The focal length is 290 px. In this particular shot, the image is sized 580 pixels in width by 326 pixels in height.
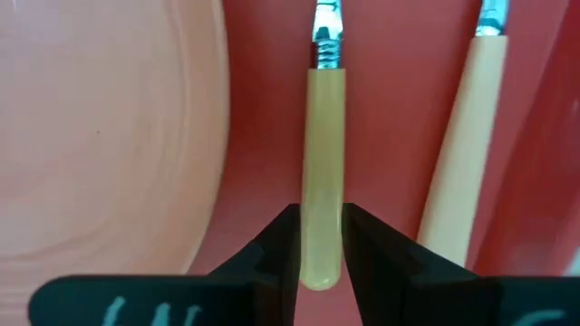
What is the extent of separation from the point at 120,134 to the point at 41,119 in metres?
0.033

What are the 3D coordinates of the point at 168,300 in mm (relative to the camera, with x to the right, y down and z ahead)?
(-15, 17, 36)

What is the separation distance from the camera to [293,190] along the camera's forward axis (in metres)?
0.128

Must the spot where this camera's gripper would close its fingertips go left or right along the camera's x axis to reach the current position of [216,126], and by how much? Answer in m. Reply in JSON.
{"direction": "left", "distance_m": 0.042}

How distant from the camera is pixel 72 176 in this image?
0.128 metres

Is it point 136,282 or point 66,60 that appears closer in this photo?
point 136,282

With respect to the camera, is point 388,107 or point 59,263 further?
point 59,263

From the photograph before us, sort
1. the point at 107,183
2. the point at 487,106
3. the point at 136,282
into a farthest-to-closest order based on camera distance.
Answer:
the point at 107,183 > the point at 487,106 > the point at 136,282

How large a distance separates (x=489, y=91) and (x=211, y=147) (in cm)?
10.9

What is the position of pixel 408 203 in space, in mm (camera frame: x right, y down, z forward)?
(51, 17, 128)

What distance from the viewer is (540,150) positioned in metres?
0.119

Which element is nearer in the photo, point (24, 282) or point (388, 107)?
point (388, 107)

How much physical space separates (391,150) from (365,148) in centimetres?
1.1

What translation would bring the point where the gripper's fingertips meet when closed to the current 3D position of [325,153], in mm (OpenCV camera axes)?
(2, -23, 2)

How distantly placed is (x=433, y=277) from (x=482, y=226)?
9.5 cm

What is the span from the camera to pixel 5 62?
0.115 meters

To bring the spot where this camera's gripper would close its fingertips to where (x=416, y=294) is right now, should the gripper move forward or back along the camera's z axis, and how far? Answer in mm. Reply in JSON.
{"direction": "back", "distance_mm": 56}

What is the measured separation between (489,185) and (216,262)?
0.129 meters

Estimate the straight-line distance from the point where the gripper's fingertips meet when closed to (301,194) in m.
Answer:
0.022

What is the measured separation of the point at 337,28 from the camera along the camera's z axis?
0.102 metres

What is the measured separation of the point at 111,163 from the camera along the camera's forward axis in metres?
0.124

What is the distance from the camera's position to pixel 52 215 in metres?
0.136

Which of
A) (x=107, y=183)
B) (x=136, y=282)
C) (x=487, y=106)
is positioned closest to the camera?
(x=136, y=282)

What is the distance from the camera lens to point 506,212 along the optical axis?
0.128 metres

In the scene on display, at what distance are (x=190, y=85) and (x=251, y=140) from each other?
3.2 cm

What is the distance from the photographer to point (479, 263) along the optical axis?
0.133 metres

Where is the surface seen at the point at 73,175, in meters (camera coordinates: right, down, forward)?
(-0.096, 0.005, 0.128)
